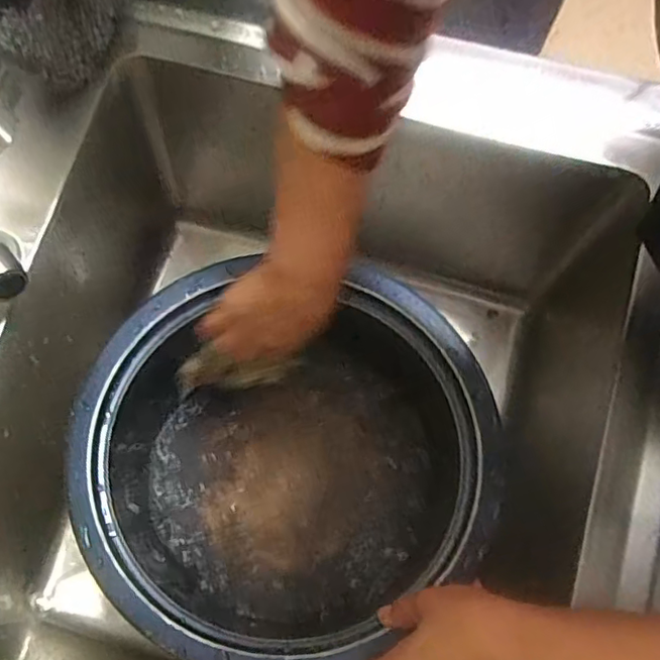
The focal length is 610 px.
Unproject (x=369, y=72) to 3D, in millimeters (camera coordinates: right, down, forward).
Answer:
(18, -128, 350)

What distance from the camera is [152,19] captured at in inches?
20.05

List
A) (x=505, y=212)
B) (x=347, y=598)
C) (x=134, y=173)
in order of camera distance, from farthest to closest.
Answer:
(x=134, y=173), (x=505, y=212), (x=347, y=598)

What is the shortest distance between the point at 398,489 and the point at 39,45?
449 mm

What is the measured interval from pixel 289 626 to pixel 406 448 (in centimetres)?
19.8

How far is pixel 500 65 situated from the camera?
0.504m

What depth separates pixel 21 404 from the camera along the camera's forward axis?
558 millimetres

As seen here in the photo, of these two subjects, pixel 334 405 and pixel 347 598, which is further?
pixel 334 405

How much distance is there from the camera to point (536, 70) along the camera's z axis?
507 millimetres

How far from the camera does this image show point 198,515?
55.7cm

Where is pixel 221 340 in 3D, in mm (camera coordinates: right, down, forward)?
(-94, 14, 513)

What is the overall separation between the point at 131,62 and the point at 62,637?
1.599 ft

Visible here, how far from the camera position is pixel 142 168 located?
655 mm

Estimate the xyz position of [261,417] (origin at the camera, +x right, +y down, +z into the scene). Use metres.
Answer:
(-0.070, 0.092, 0.594)

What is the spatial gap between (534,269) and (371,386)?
0.187 m

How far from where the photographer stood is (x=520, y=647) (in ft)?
1.039

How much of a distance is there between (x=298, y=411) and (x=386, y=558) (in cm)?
16.6

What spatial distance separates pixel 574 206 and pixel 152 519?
45.5cm

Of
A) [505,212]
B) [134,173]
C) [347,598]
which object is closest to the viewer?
[347,598]

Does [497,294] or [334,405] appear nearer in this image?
[334,405]

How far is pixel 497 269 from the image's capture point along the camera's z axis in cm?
64.0

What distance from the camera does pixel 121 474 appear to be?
0.560 meters

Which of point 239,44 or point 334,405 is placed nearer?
point 239,44
